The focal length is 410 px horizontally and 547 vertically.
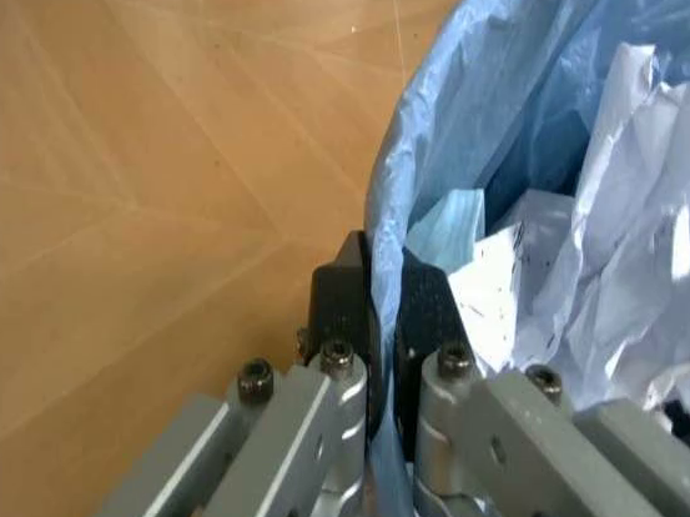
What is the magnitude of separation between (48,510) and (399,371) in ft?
1.370

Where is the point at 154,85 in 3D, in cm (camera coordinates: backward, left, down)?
(-67.6, 32.1, -21.9)

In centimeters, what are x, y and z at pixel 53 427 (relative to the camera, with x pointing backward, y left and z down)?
(-39.5, 28.8, 12.5)

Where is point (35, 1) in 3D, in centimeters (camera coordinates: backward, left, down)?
(-72.4, 56.3, -35.0)

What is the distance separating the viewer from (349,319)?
0.317 feet

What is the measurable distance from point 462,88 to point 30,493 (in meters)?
0.446

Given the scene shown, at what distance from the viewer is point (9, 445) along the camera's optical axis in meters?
0.380

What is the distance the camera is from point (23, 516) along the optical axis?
0.356 meters

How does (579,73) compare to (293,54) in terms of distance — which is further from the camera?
(293,54)

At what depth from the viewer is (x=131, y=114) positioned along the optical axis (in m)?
0.631

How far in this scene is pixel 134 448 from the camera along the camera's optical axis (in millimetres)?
401

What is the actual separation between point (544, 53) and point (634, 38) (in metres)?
0.044

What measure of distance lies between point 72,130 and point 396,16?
741mm

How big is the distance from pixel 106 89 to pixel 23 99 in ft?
0.372

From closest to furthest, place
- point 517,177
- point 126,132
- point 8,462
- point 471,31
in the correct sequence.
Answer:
point 471,31 < point 517,177 < point 8,462 < point 126,132

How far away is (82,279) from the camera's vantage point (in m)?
0.478

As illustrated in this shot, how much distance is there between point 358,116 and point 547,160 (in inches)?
22.99

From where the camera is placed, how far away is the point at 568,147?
198mm

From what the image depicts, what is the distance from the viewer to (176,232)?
53.9 centimetres

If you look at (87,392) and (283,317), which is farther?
(283,317)

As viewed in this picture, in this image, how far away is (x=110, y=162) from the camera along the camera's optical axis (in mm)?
574

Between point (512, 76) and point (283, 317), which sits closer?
point (512, 76)

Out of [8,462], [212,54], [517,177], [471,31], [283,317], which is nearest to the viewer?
[471,31]
